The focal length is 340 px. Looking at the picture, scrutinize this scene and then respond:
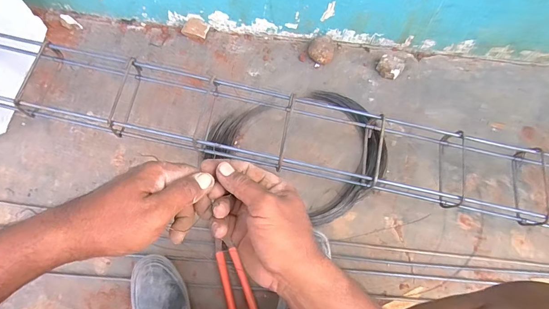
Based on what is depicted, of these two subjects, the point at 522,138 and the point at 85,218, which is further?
the point at 522,138

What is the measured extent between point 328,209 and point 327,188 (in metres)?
0.050

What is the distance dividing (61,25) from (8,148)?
375 millimetres

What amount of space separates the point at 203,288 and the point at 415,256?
0.469m

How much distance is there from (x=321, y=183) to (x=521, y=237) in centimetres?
46.7

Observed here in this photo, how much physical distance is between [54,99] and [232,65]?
47.7 cm

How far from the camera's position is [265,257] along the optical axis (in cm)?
31.0

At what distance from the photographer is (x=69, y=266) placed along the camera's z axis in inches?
28.52

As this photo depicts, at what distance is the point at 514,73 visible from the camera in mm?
922

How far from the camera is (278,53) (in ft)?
3.045

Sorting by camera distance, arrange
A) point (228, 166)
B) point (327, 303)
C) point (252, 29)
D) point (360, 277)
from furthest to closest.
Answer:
point (252, 29), point (360, 277), point (228, 166), point (327, 303)

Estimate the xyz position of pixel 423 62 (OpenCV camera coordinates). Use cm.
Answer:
(40.9, -25.2, 93.2)

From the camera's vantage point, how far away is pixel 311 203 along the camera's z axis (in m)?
0.787

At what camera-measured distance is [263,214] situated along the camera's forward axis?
30.7cm

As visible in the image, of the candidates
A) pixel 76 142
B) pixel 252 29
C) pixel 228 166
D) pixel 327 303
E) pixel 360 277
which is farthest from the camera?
pixel 252 29

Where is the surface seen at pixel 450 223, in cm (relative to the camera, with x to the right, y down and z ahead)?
(40.1, 15.8, 77.6)

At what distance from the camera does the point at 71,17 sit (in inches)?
37.14

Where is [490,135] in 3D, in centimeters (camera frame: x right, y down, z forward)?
(53.9, -4.8, 85.1)

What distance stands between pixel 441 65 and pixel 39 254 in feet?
3.213

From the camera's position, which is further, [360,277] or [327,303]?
[360,277]

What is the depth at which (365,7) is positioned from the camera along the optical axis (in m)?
0.813

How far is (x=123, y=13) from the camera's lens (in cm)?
93.0
